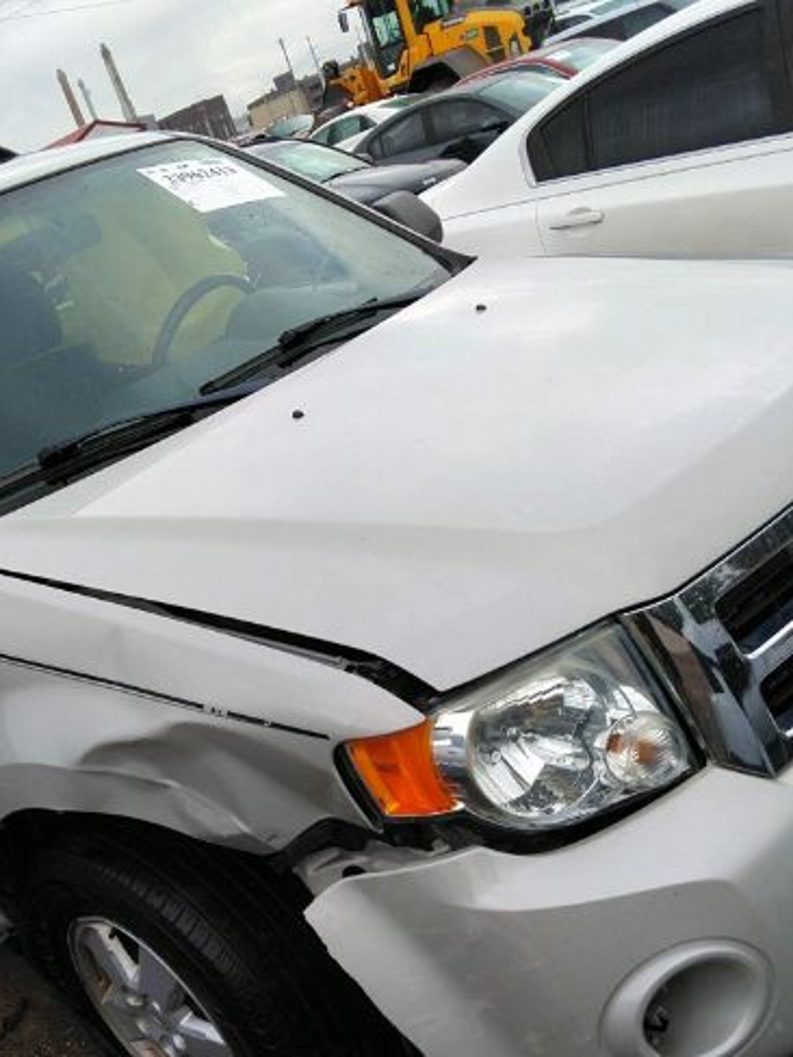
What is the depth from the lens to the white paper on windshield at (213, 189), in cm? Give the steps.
Opposite edges: (141, 173), (285, 196)
Actual span parallel to the image plane ≈ 35.5 cm
Apparent span = √((285 − 141)² + (196 − 173)²) = 146 px
Focal length ≈ 1380 px
Depth = focal length × actual span ÷ apparent span = 1380 × 35.5 ÷ 146 = 335.5 cm
